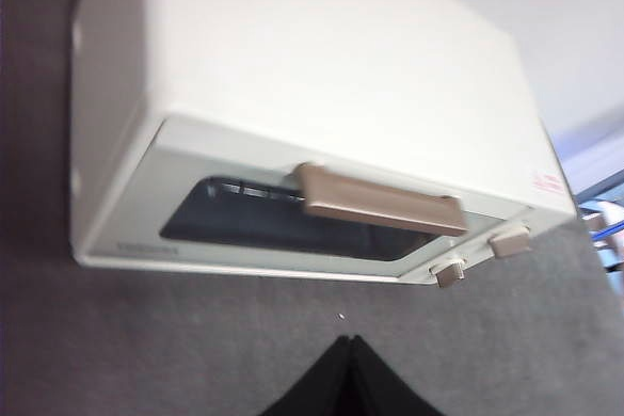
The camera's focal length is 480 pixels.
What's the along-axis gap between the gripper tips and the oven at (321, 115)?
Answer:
Approx. 0.175 metres.
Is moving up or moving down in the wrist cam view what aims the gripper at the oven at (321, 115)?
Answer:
Go up to aim at the oven at (321, 115).
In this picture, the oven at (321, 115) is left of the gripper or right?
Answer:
I'm going with left.
